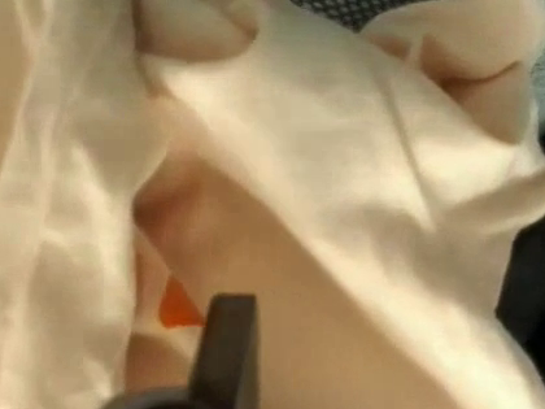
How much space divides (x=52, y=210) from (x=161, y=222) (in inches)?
0.94

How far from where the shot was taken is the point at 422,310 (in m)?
0.190

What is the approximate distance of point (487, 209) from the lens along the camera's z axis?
0.203 m

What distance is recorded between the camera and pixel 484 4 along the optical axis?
0.682 feet

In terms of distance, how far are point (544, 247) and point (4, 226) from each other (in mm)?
270

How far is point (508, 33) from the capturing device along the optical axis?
210 mm

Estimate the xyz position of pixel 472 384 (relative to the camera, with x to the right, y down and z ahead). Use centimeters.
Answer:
(4.1, 3.7, 19.1)

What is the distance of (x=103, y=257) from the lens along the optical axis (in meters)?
0.183

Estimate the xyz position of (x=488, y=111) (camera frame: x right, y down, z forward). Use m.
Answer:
(0.048, -0.021, 0.210)

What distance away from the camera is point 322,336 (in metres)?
0.196

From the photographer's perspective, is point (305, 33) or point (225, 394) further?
point (305, 33)

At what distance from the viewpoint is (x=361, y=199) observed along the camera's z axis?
0.190 metres

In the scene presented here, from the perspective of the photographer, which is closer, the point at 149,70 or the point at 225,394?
the point at 225,394

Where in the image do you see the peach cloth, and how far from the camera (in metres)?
(332, 153), 0.189 metres

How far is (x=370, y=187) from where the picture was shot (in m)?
0.191

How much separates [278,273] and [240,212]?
15mm

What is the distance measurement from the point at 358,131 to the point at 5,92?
7.7cm
